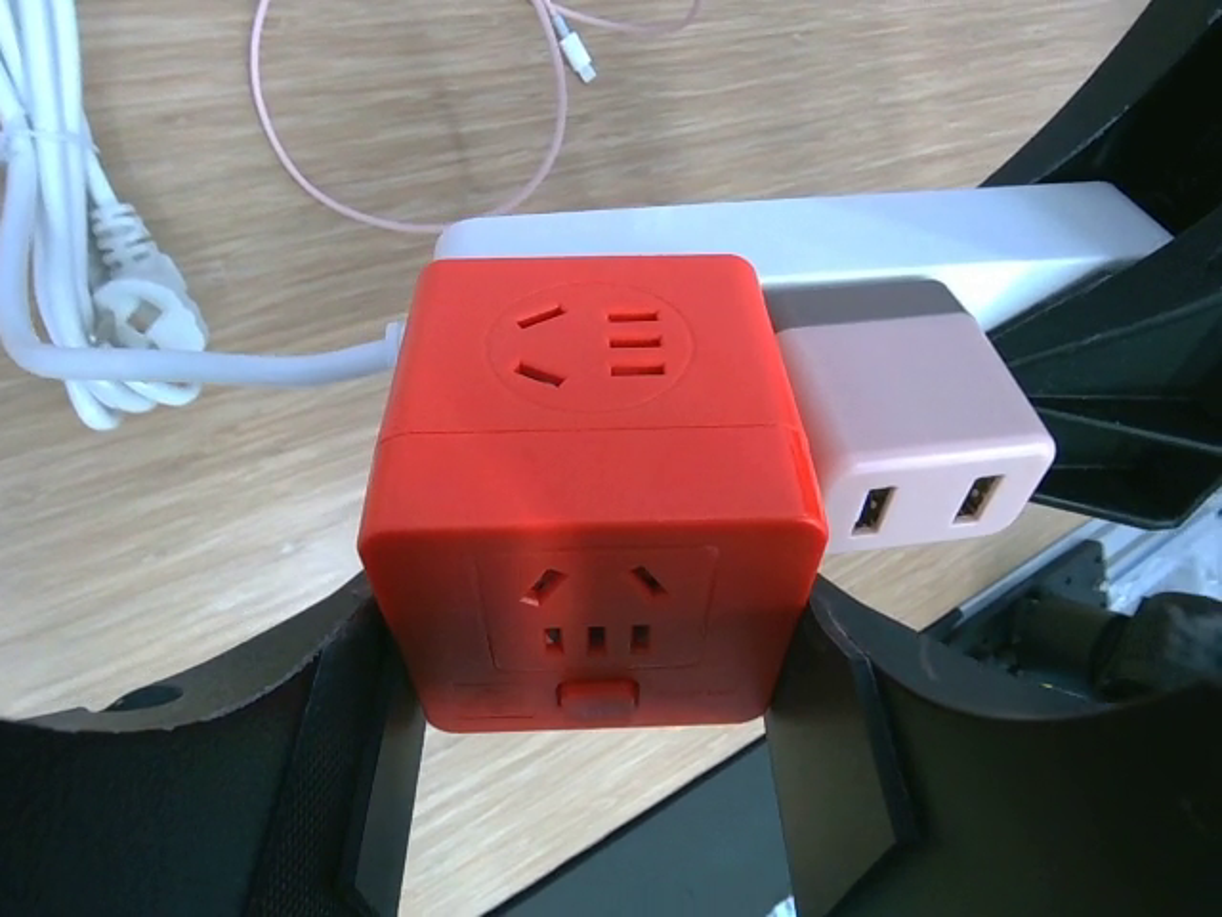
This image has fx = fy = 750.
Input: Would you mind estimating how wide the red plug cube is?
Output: 5.6cm
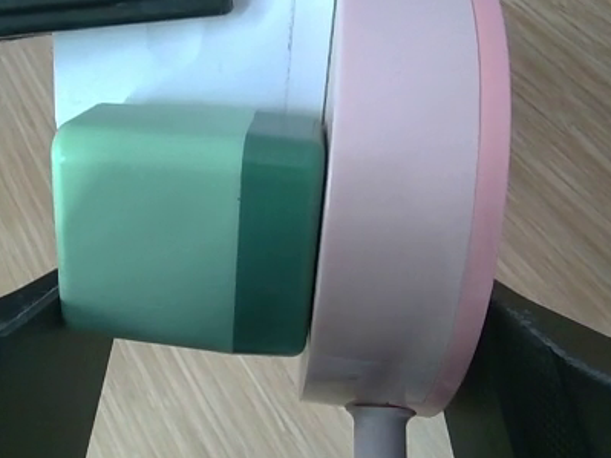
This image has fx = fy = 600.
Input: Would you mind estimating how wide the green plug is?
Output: 4.6cm
